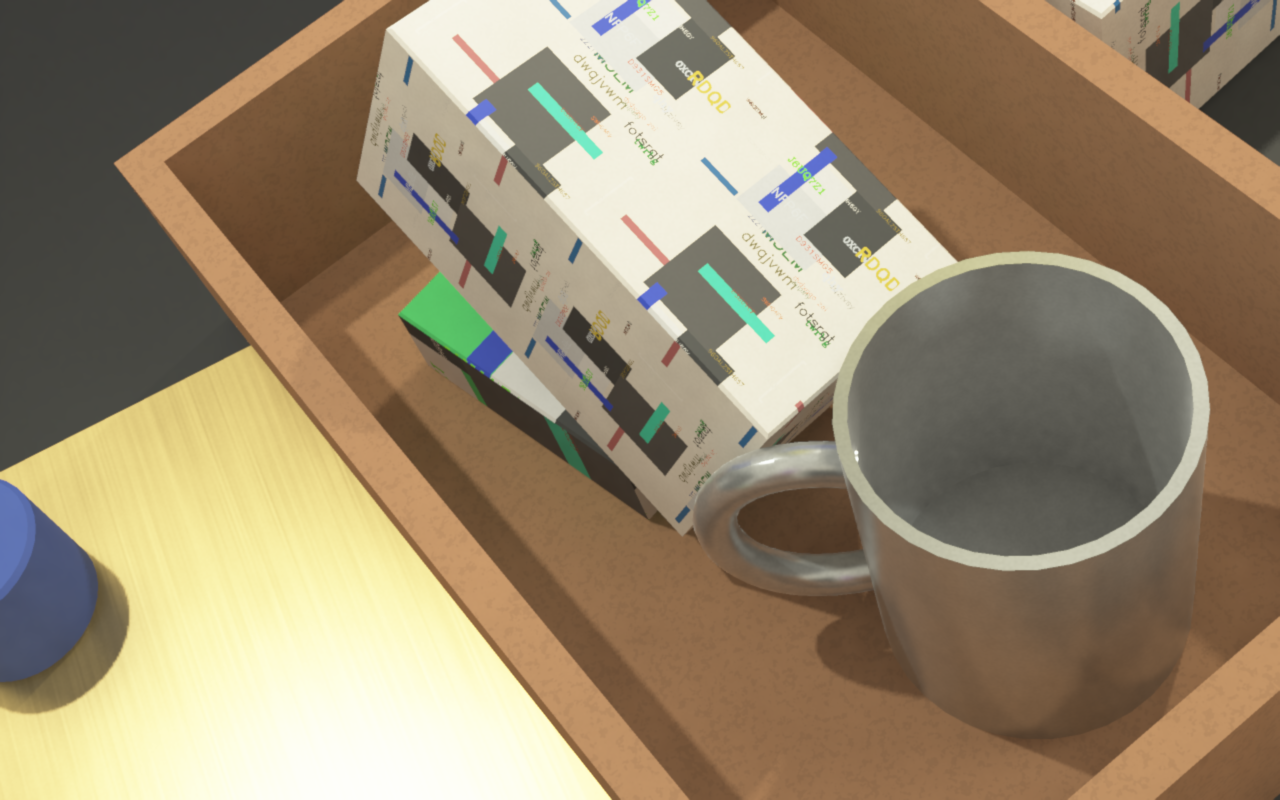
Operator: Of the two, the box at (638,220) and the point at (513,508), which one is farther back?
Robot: the point at (513,508)
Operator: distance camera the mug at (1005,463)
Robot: approximately 45.7 centimeters
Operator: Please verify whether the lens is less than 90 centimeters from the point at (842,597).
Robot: yep
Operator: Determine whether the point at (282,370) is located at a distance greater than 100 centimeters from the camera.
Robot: nope
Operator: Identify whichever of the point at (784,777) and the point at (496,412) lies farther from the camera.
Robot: the point at (496,412)
